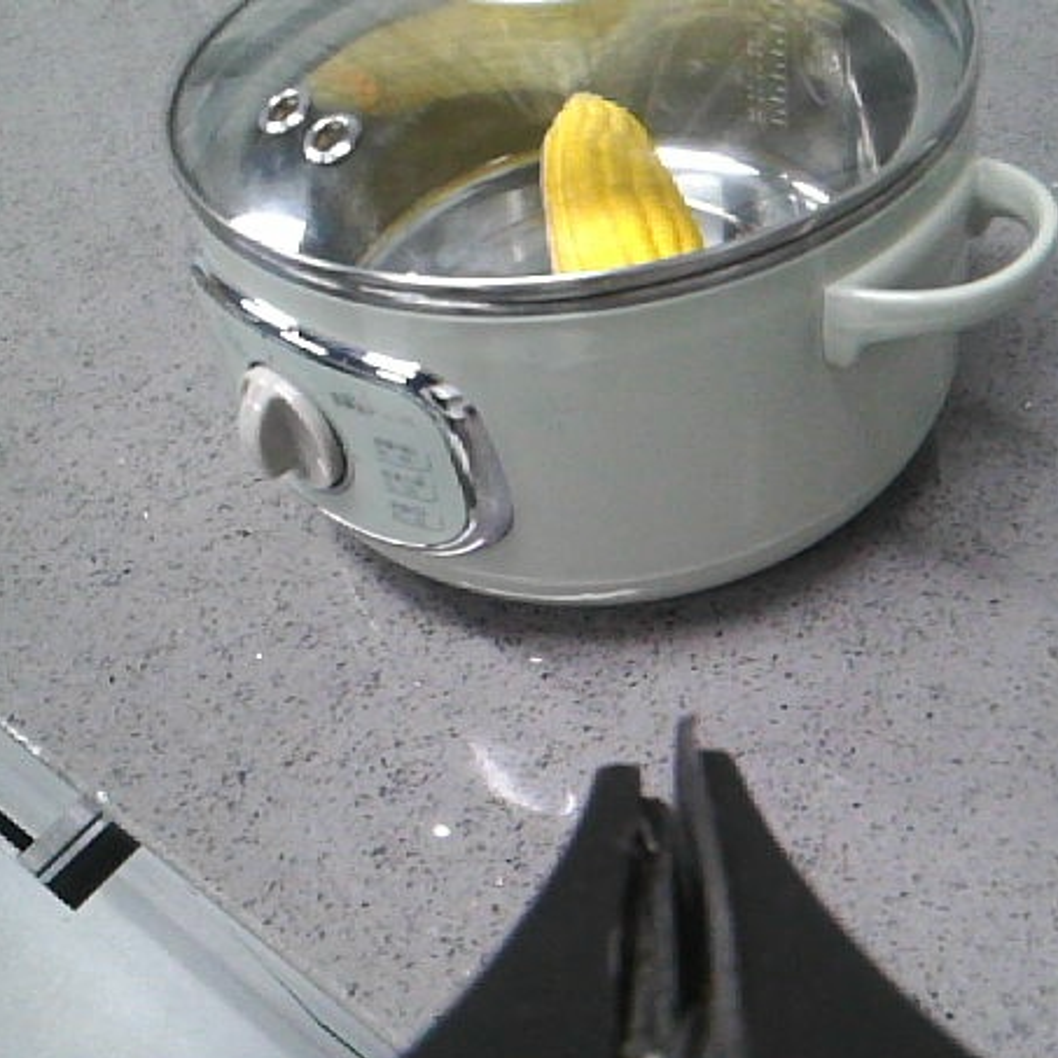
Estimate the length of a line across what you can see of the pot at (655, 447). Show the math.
Physical span ≈ 21.5 cm
Edges: (209, 302), (1014, 302)
Span in pixels = 1014 - 209 = 805 px
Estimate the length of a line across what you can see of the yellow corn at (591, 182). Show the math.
Physical span ≈ 4.3 cm
Edges: (543, 192), (667, 167)
Span in pixels = √((667 - 543)² + (192 - 167)²) = 126 px
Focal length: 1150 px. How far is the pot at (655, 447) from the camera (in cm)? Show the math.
Distance from the camera = focal length · physical span / span in pixels = 1150 · 21.5 / 805 = 30.7 cm
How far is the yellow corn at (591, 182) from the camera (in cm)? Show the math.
Distance from the camera = focal length · physical span / span in pixels = 1150 · 4.3 / 126 = 39.2 cm
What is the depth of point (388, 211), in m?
0.435
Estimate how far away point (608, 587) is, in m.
0.345
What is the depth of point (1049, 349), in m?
0.446
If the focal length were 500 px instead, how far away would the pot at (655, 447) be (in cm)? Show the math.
Distance from the camera = focal length · physical span / span in pixels = 500 · 21.5 / 805 = 13.4 cm
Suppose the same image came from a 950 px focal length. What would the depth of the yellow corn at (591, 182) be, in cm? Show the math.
Distance from the camera = focal length · physical span / span in pixels = 950 · 4.3 / 126 = 32.4 cm
